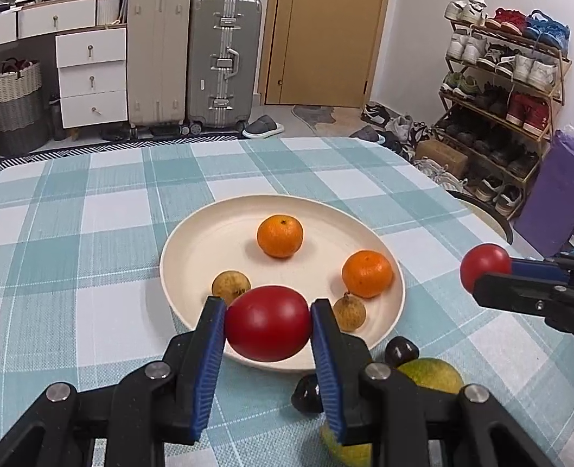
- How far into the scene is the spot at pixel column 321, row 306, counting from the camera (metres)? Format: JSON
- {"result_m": 0.111}
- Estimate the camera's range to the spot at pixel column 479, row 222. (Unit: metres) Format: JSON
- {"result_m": 0.430}
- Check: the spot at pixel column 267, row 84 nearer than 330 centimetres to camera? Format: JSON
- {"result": true}
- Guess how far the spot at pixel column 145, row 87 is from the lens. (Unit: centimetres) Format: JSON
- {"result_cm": 141.7}
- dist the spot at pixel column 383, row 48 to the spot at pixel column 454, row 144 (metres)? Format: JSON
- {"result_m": 1.275}
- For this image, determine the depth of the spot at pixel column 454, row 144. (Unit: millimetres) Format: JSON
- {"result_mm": 1703}
